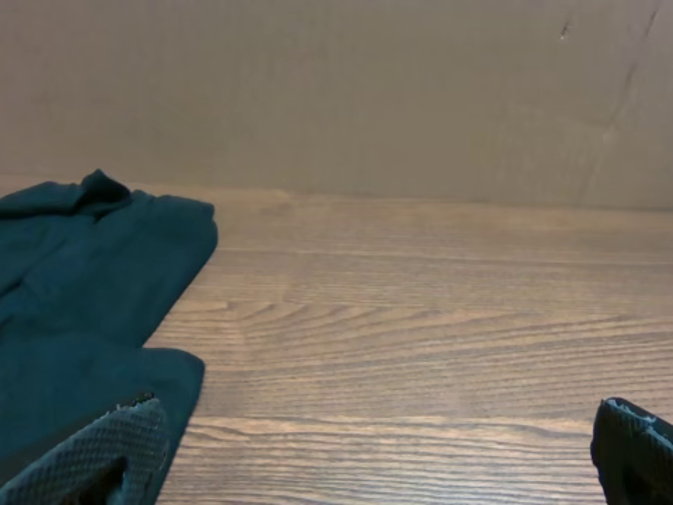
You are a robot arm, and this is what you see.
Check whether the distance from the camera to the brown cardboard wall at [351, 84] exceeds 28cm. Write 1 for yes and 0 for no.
1

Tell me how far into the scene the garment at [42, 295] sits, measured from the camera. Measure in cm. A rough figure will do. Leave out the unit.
39

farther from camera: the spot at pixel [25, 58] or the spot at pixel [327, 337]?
spot at pixel [25, 58]

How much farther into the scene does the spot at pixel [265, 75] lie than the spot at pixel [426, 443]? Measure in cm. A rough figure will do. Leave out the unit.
25

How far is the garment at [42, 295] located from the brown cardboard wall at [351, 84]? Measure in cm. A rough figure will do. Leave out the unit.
37

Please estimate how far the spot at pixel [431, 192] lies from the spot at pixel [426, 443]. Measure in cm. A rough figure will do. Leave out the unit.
39

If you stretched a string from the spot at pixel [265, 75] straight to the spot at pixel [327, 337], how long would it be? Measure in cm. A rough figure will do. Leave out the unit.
32

